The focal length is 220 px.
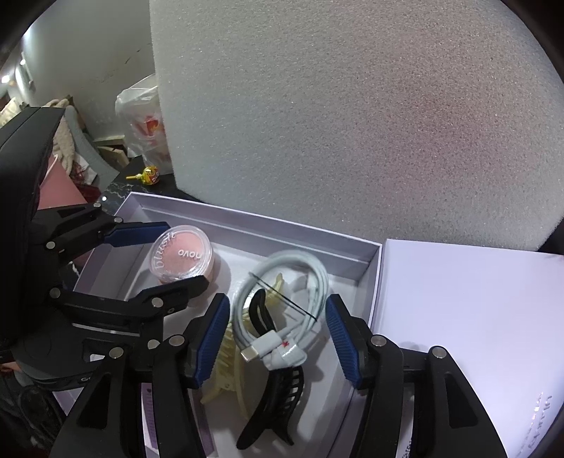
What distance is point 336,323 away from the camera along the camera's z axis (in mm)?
94

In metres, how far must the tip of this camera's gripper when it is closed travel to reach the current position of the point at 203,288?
0.058

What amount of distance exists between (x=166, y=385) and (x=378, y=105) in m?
0.139

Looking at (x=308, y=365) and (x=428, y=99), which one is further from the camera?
(x=308, y=365)

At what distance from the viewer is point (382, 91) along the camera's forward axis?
74 millimetres

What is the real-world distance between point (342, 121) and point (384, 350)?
10.8cm

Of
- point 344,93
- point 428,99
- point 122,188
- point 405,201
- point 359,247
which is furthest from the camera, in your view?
point 122,188

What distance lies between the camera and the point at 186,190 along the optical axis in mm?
237

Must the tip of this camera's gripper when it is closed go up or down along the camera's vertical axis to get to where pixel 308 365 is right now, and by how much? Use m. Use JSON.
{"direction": "down", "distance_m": 0.052}

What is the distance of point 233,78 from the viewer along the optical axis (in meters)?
0.108

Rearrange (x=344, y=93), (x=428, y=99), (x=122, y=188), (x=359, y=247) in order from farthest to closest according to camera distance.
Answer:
(x=122, y=188)
(x=359, y=247)
(x=344, y=93)
(x=428, y=99)

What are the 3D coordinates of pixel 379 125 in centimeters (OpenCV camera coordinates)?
(5.0, -5.7, 8.8)

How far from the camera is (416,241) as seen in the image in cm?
11.9

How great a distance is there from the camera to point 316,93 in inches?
3.66

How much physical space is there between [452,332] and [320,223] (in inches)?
4.57

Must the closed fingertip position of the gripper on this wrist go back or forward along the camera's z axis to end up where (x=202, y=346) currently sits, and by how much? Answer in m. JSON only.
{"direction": "back", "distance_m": 0.057}

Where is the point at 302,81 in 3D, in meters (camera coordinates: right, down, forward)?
(0.013, -0.084, 0.091)

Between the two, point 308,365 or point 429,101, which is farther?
point 308,365

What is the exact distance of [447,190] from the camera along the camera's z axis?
87mm

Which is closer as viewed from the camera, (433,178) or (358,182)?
(433,178)

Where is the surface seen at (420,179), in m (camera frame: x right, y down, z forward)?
(0.075, -0.032, 0.094)

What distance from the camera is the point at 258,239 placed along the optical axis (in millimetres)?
161

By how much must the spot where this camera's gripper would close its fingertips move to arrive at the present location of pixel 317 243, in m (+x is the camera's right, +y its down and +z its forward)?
(0.025, -0.034, 0.011)

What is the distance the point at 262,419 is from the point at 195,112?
0.230 meters

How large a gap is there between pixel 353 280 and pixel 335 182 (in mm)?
81

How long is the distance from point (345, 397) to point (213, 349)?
0.069 meters

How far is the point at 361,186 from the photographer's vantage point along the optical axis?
0.119 meters
